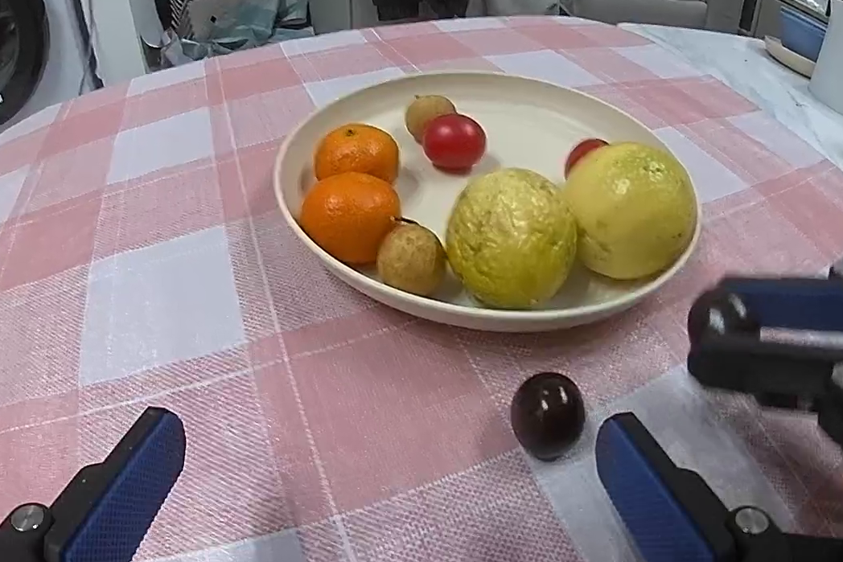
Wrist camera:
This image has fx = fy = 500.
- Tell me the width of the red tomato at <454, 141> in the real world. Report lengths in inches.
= 1.2
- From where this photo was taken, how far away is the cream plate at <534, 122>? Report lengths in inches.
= 10.8
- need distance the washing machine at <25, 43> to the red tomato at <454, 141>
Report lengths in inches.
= 47.9
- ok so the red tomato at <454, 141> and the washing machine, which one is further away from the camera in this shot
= washing machine
